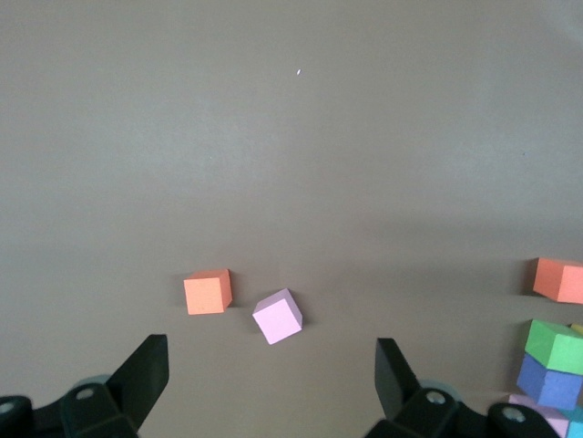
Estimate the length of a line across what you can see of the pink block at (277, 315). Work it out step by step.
Real size ≈ 7.0 cm
Opposite edges: (268, 298), (288, 336)
Size in the image = √((288 − 268)² + (336 − 298)²) = 43 px
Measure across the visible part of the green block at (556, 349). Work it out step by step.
Real size ≈ 7.9 cm
Opposite edges: (552, 370), (561, 325)
Size in the image = √((561 − 552)² + (370 − 325)²) = 46 px
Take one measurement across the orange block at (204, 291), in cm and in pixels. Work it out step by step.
Real size ≈ 7.5 cm
Opposite edges: (186, 294), (230, 289)
Size in the image = √((230 − 186)² + (294 − 289)²) = 44 px
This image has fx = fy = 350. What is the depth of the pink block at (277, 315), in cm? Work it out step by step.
Distance = focal length × real size ÷ size in the image = 350 × 7.0 ÷ 43 = 57.0 cm
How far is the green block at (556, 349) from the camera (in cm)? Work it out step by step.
Distance = focal length × real size ÷ size in the image = 350 × 7.9 ÷ 46 = 60.1 cm
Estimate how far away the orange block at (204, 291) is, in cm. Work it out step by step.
Distance = focal length × real size ÷ size in the image = 350 × 7.5 ÷ 44 = 59.7 cm
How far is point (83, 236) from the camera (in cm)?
64.3
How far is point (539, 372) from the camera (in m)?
0.59
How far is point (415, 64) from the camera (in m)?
0.58
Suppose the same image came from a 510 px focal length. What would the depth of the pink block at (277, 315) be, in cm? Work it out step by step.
Distance = focal length × real size ÷ size in the image = 510 × 7.0 ÷ 43 = 83.0 cm
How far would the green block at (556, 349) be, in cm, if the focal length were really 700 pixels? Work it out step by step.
Distance = focal length × real size ÷ size in the image = 700 × 7.9 ÷ 46 = 120.2 cm
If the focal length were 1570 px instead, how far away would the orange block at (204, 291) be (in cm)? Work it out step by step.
Distance = focal length × real size ÷ size in the image = 1570 × 7.5 ÷ 44 = 267.6 cm
